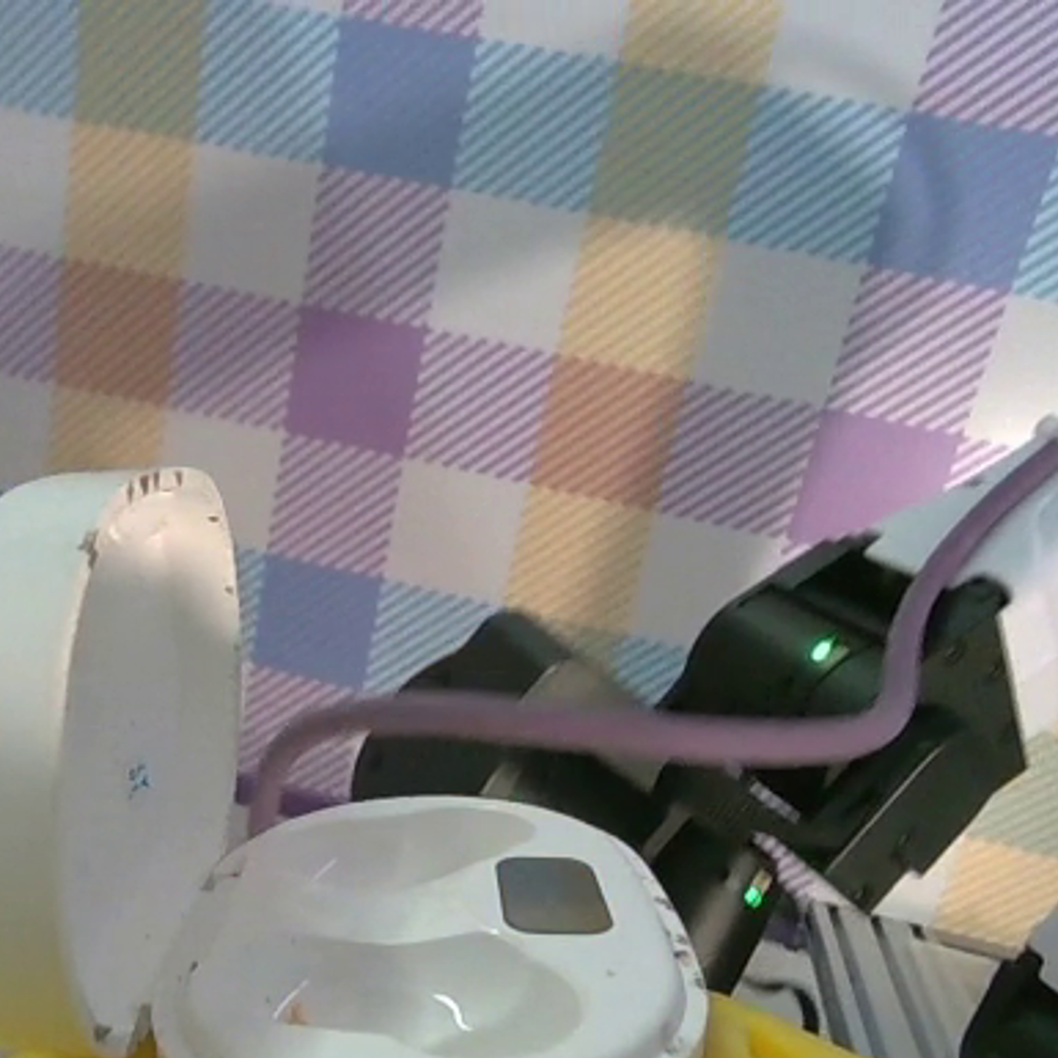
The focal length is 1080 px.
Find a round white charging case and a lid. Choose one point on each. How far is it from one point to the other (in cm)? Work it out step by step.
Round white charging case: pixel (421, 1009), depth ~ 6.7 cm
Lid: pixel (53, 603), depth ~ 6.0 cm
Difference in the image plane ~ 3.2 cm
Depth difference = 6.7 - 6.0 = 0.7 cm
Distance = sqrt(difference in the image plane**2 + depth difference**2) = sqrt(3.2**2 + 0.7**2) = 3.3 cm
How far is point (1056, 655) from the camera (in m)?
0.284
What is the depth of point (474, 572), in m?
0.768
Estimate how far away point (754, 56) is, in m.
0.642
